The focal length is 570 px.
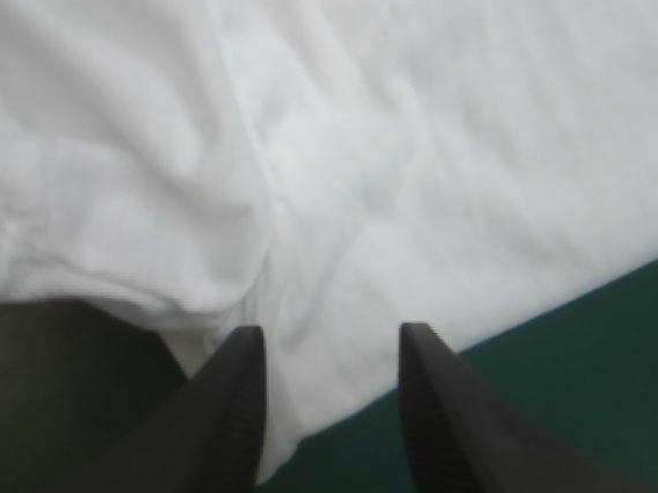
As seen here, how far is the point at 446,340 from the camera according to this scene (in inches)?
7.27

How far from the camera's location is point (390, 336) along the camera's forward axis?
7.10 inches

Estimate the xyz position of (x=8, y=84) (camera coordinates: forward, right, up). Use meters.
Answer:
(0.152, -0.085, 0.043)

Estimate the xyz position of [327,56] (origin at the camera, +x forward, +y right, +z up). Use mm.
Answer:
(166, 0, 56)

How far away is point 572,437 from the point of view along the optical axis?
0.656ft

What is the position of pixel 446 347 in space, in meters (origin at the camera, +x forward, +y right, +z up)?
(0.105, 0.021, -0.018)

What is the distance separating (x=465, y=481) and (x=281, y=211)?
0.358 feet

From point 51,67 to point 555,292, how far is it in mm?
166

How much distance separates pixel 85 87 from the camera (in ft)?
0.50

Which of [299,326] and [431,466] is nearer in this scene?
[431,466]

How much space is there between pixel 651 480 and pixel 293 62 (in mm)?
190

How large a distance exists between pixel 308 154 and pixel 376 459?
99 millimetres

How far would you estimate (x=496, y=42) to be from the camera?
0.572ft

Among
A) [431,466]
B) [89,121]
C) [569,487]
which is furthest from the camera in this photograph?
[89,121]

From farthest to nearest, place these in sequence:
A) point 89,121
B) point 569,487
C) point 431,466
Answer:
point 89,121
point 431,466
point 569,487

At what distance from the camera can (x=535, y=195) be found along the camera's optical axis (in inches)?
7.36

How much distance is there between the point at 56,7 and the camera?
14.9cm

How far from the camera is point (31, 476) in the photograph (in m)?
0.17

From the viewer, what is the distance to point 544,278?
19.1 centimetres

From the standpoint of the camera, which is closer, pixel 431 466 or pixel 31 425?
pixel 431 466

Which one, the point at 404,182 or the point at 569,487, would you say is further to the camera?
the point at 404,182

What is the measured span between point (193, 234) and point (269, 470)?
77mm

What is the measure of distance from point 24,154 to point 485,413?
0.13 m
